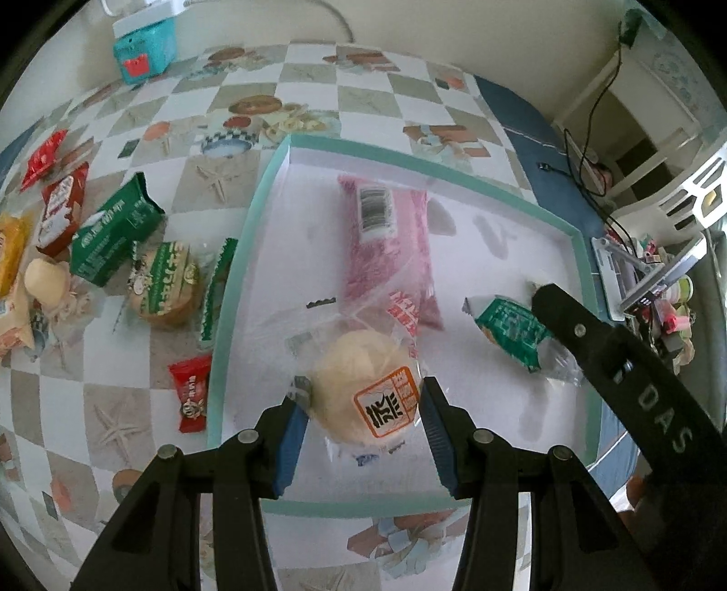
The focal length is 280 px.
(1) how far away is the round cake at (165, 284) from the camera in this shot
Give it in centimeters. Number only.
Solution: 12.8
(2) 26 centimetres — is the pink pack at (386, 245) closer than that to the camera? Answer yes or no.
Solution: yes
(3) Measure the straight-line distance from the red candy at (190, 393) to the spot at (527, 378). Give it in centimeters. Number only.
Solution: 23.1
